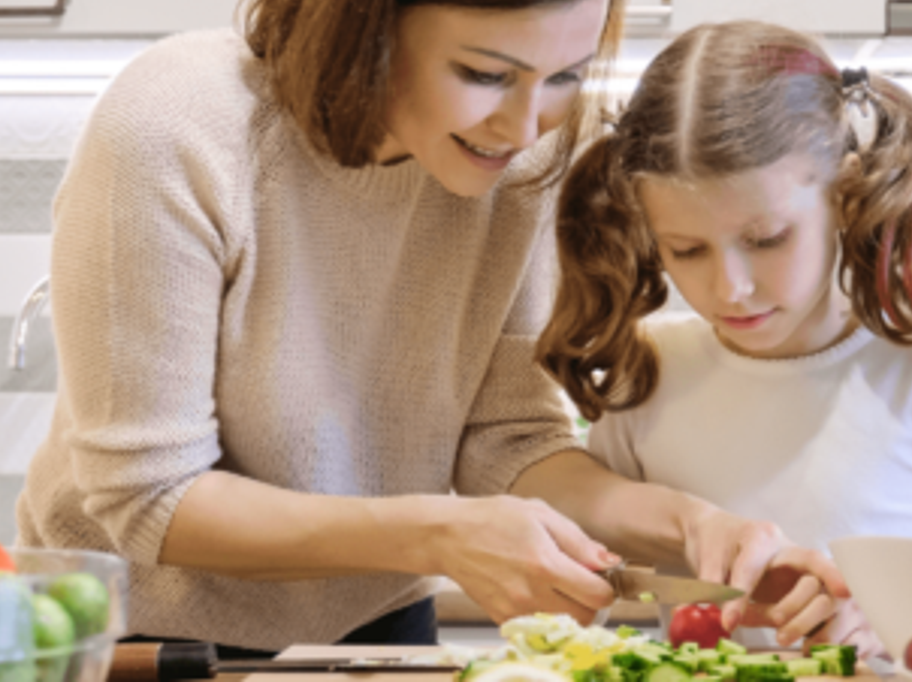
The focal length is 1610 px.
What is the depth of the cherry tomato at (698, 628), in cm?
125.4
